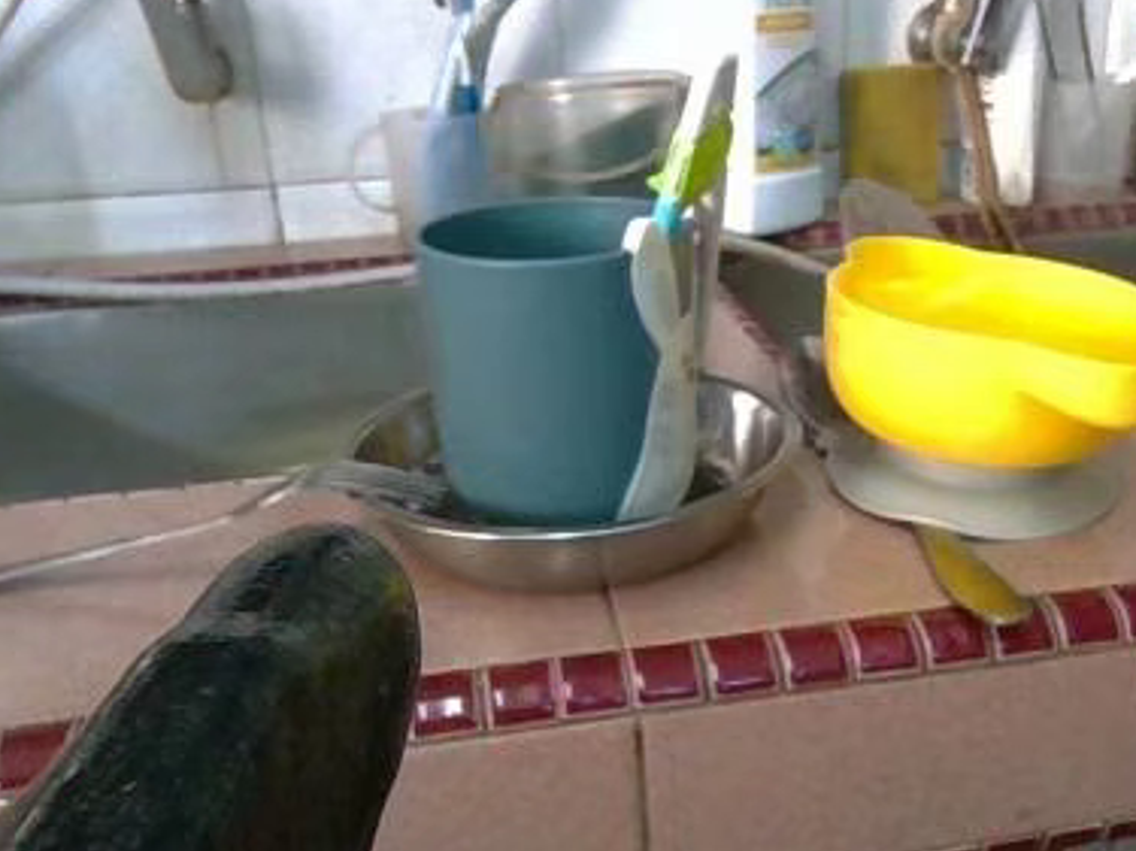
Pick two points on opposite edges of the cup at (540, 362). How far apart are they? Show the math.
True span ≈ 6.3 cm
Edge pixels: (432, 367), (656, 357)
Span in the image = √((656 − 432)² + (367 − 357)²) = 224 px
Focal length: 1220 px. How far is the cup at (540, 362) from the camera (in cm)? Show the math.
Distance = focal length × true span / span in the image = 1220 × 6.3 / 224 = 34.3 cm
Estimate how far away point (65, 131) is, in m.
0.73
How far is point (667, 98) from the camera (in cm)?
71.9
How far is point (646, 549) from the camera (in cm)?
34.3
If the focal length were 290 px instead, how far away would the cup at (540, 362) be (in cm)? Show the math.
Distance = focal length × true span / span in the image = 290 × 6.3 / 224 = 8.2 cm
